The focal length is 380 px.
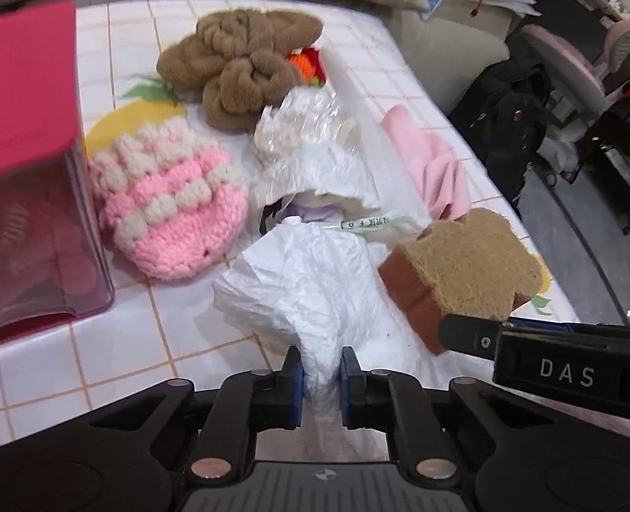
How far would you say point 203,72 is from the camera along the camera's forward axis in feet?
0.824

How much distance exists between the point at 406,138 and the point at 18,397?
33.5 centimetres

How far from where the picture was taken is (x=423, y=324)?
8.01 inches

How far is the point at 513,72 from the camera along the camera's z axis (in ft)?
2.386

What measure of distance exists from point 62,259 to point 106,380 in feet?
0.218

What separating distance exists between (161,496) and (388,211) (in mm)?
199

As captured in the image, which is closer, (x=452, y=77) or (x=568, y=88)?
(x=452, y=77)

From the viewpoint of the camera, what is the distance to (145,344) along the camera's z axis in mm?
181

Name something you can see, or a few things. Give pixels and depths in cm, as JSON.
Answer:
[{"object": "checked bedcover", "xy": [128, 333], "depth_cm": 18.0}, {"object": "brown fuzzy knotted plush", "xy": [240, 66], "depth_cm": 24.2}, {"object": "crumpled white plastic bag", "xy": [308, 281], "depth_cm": 14.3}]

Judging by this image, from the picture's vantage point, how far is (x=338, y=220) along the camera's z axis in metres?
0.218

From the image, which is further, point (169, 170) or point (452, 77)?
point (452, 77)

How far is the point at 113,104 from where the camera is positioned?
254 mm

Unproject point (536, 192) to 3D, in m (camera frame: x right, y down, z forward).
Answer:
(0.757, -0.223, 1.151)

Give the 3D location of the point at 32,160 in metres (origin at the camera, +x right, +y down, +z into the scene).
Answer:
(-0.082, -0.028, 0.087)

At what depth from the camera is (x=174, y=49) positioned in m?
0.257

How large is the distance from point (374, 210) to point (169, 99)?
18.8 centimetres

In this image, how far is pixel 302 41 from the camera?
0.276 meters
